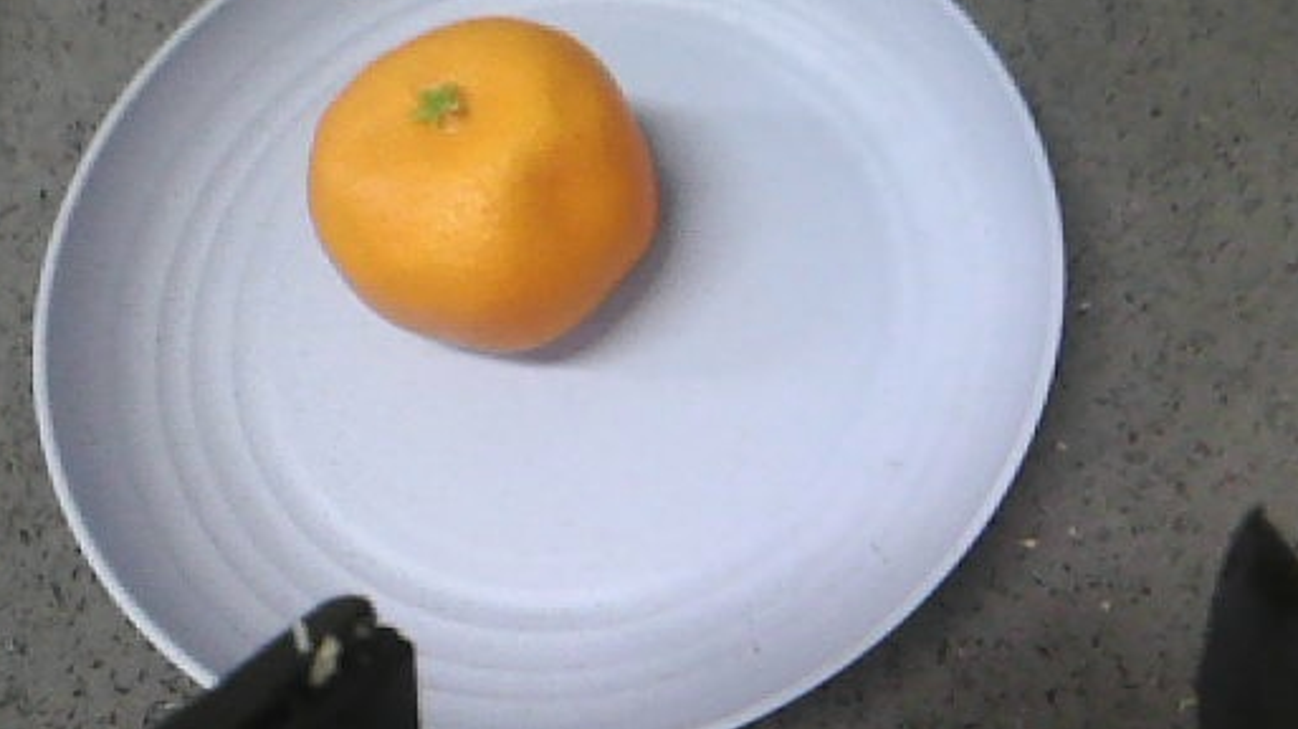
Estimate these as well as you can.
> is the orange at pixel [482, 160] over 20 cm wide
no
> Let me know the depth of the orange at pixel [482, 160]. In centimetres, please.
25.0
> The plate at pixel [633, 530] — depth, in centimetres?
27.9
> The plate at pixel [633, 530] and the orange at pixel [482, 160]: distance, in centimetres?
8.8
